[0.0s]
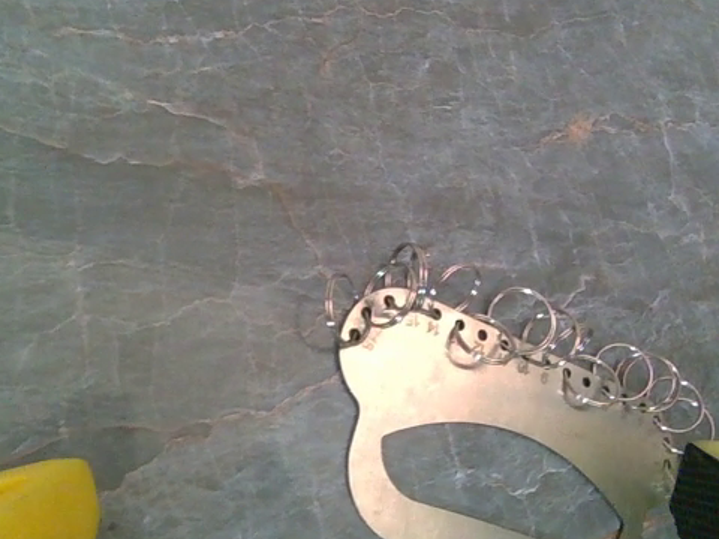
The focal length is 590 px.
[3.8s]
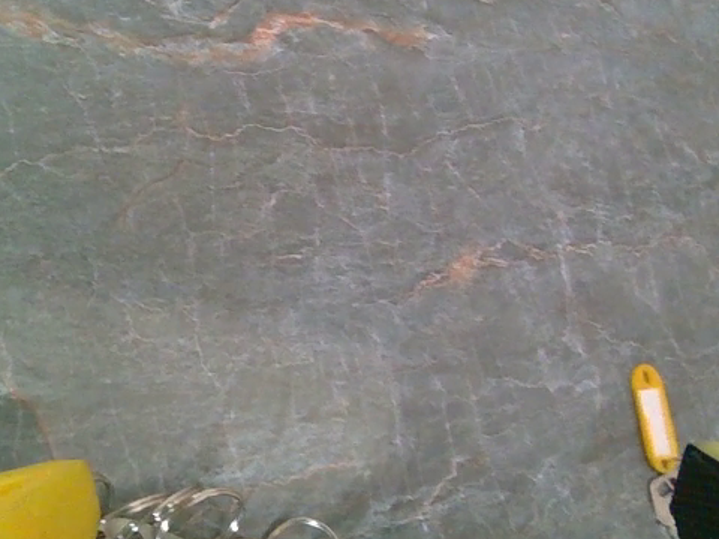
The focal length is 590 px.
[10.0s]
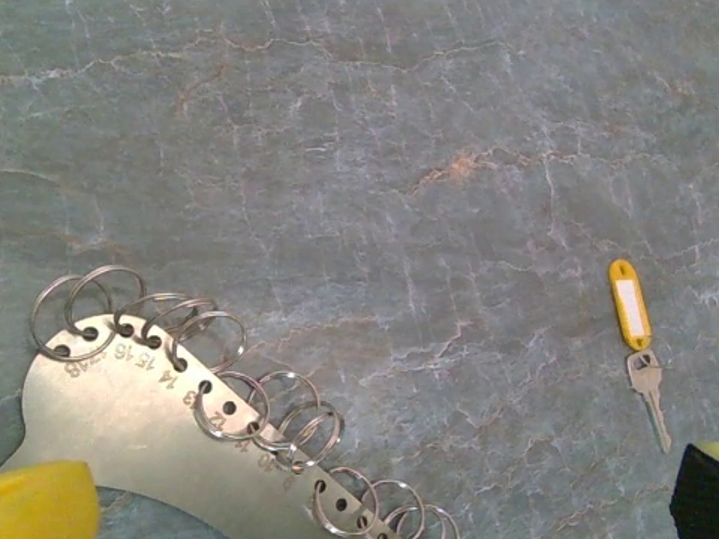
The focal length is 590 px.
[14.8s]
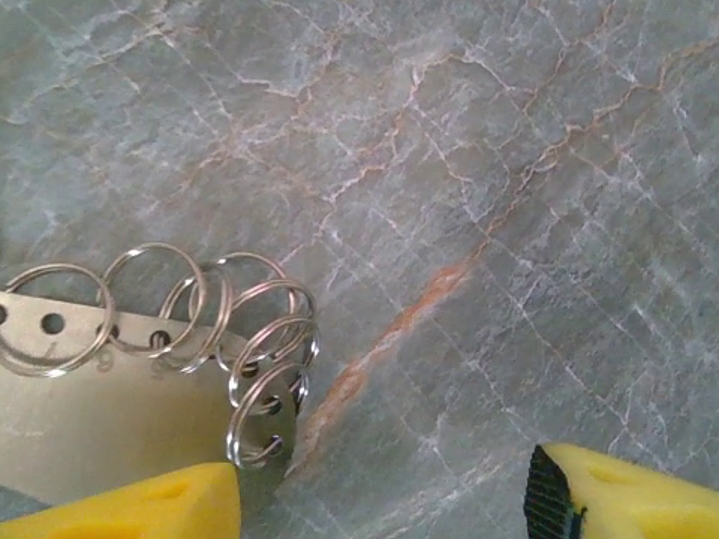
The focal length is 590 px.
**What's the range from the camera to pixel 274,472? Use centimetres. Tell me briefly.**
Estimated at 12.6 centimetres.

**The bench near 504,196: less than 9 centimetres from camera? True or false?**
false

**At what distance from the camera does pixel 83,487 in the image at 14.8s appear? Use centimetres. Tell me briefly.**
Around 11.7 centimetres.

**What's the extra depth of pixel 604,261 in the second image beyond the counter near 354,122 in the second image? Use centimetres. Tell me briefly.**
6.1 centimetres farther.

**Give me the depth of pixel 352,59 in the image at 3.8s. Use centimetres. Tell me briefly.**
Around 22.7 centimetres.

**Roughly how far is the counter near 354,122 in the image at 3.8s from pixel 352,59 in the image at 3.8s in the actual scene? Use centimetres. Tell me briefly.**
Looks like 2.7 centimetres.

